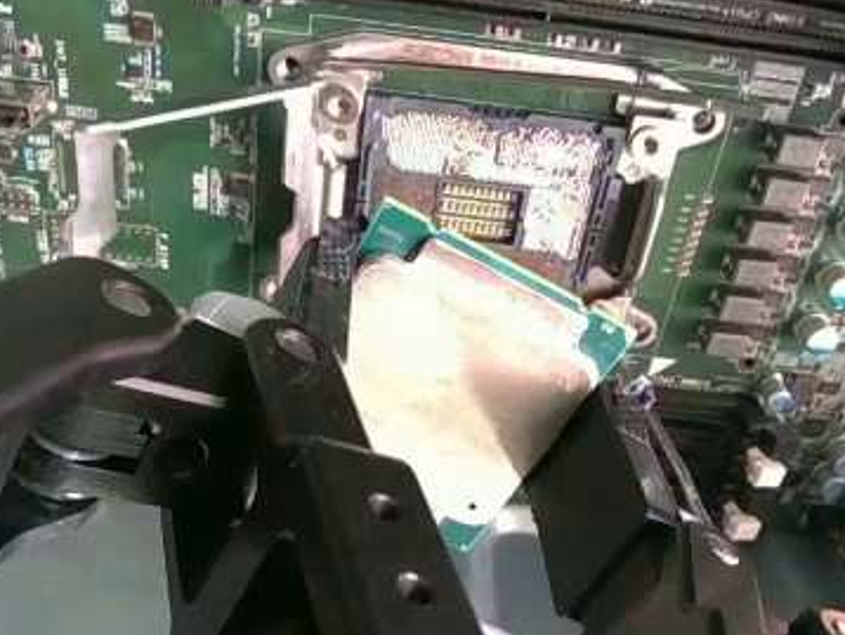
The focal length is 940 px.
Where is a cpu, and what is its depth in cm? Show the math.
Location: (470, 376)
Edges: (353, 282), (552, 441)
Apparent size = √((552 - 353)² + (441 - 282)²) = 255 px
Real size ≈ 4.0 cm
Depth = focal length · real size / apparent size = 940 · 4.0 / 255 = 14.7 cm
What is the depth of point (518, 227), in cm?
22.5
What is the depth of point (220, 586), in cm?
10.2
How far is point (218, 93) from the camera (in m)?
0.21
